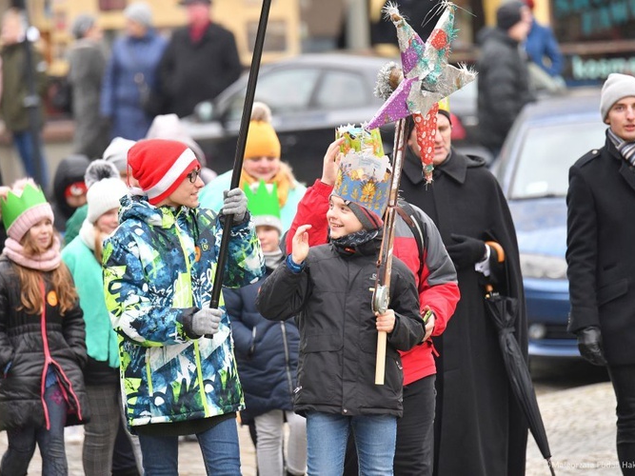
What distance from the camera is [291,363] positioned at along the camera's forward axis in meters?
13.8

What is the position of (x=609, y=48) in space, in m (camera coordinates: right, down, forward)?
(4.16, -2.70, 42.36)

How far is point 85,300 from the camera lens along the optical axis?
1418cm

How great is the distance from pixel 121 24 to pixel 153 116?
385 inches

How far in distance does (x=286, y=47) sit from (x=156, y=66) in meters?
10.5

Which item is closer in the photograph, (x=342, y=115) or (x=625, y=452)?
(x=625, y=452)

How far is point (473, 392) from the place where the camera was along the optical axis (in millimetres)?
12894

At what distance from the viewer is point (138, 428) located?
36.0 ft

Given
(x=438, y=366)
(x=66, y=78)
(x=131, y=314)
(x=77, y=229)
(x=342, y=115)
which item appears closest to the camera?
(x=131, y=314)

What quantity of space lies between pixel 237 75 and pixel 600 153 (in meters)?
19.6

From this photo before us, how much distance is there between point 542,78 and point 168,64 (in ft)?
13.4

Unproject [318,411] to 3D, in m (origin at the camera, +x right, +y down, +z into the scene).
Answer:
(0.00, 0.64, 10.90)

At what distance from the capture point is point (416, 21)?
32693 millimetres

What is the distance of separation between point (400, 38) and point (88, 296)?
149 inches

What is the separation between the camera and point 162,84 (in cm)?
3259

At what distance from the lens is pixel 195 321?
34.1 ft

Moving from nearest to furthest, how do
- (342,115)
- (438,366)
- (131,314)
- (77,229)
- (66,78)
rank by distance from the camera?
(131,314) → (438,366) → (77,229) → (342,115) → (66,78)

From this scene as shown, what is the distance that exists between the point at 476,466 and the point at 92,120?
876 inches

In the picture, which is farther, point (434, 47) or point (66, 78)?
point (66, 78)

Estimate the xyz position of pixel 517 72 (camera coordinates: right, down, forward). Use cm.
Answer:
(195, -161, 2907)

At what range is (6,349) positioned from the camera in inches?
517

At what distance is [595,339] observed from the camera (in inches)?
527

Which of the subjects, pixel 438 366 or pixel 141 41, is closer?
pixel 438 366
